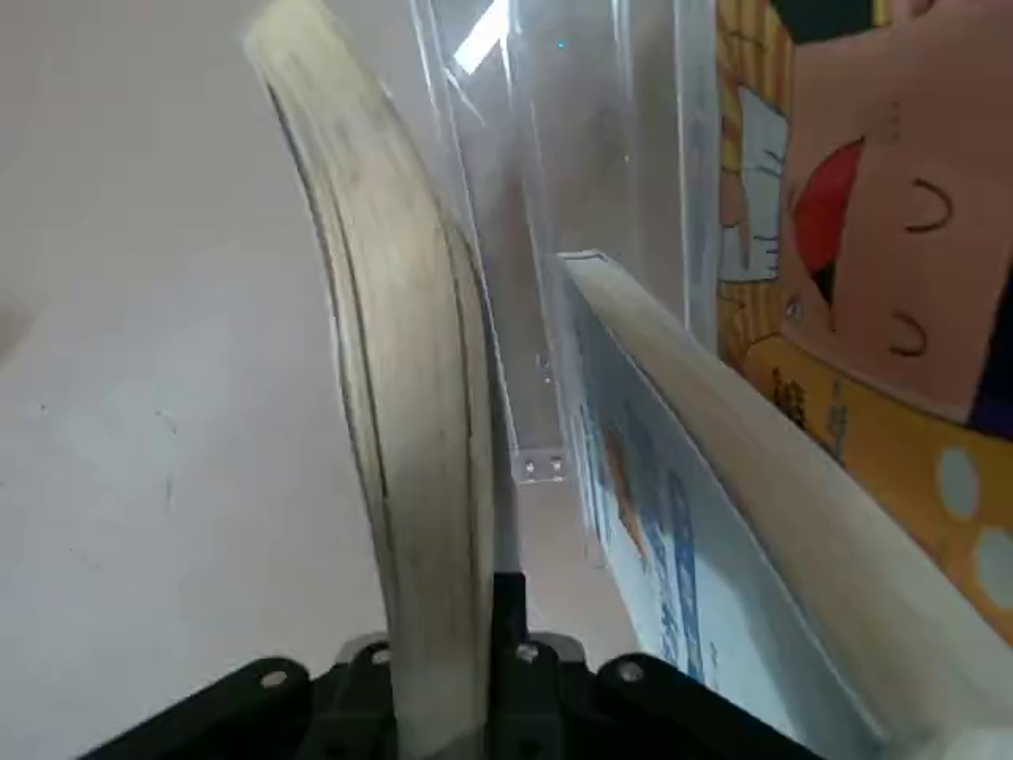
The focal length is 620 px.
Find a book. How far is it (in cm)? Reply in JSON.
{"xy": [398, 396], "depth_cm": 9.1}
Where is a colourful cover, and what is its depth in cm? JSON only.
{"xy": [839, 239], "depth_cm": 11.7}
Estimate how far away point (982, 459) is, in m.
0.092
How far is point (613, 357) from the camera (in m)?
0.213
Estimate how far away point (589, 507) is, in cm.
35.0
